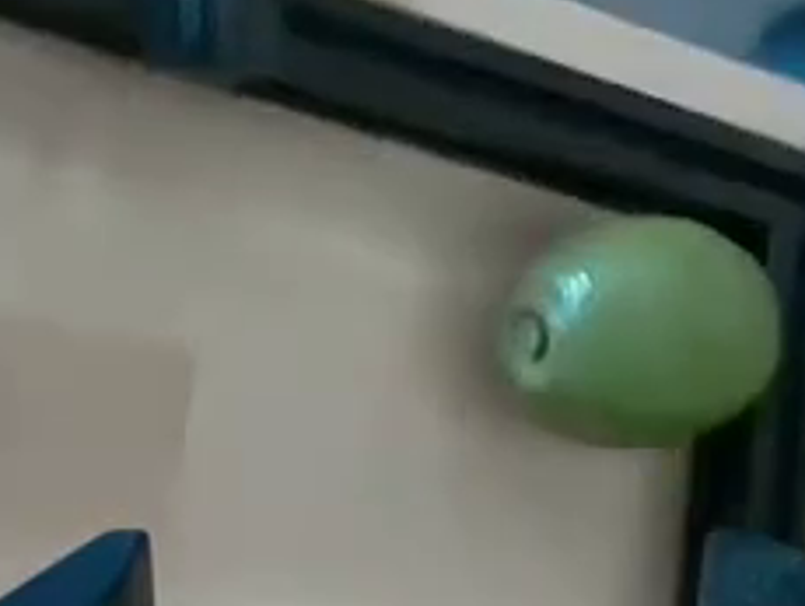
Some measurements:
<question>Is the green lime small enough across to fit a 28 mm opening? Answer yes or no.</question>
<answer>no</answer>
